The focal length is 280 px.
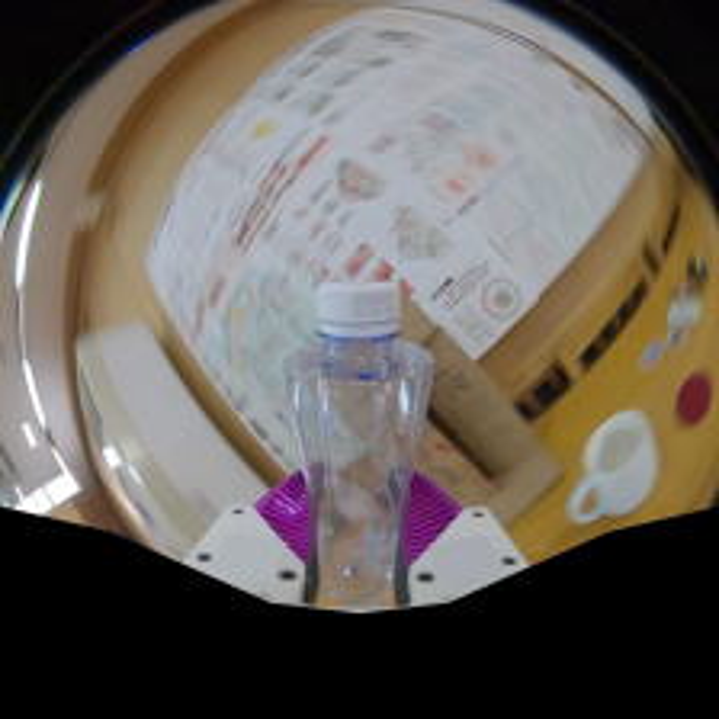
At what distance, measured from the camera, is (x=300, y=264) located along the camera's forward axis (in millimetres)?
660

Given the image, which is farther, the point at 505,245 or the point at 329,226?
the point at 329,226

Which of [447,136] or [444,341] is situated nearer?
[444,341]

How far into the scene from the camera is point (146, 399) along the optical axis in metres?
0.723

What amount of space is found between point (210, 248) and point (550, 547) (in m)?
1.074

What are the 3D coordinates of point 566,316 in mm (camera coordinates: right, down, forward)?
(456, -93, 489)

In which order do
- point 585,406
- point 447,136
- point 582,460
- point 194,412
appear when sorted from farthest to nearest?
point 194,412, point 447,136, point 585,406, point 582,460

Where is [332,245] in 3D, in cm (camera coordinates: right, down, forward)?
(-6.5, -26.4, 61.9)

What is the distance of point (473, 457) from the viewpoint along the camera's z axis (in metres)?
0.459

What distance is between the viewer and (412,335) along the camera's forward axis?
429mm

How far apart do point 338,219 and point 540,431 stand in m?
0.642

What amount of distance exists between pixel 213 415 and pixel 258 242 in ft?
2.115

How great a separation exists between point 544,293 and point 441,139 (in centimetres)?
41.7

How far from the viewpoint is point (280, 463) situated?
83.8 centimetres

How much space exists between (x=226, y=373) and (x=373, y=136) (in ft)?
2.683

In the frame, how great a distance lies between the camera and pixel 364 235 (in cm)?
58.8

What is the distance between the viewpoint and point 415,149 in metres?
0.497

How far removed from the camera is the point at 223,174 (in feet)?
2.232

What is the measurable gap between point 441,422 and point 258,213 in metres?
0.695

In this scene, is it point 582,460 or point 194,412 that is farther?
point 194,412

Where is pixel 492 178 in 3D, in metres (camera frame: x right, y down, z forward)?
(0.285, -0.388, 0.458)

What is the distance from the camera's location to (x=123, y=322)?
3.510 feet

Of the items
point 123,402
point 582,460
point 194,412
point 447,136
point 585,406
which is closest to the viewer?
point 582,460
